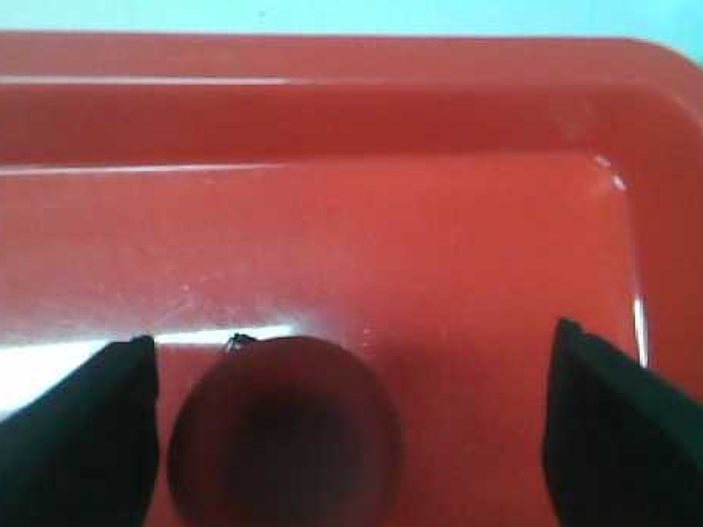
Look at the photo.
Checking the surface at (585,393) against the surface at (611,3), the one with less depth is the surface at (585,393).
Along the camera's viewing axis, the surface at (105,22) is 20.7 cm out.
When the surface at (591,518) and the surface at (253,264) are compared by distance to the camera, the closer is the surface at (591,518).
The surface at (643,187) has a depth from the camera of 22.1 cm.
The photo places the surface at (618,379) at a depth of 9.7 cm.
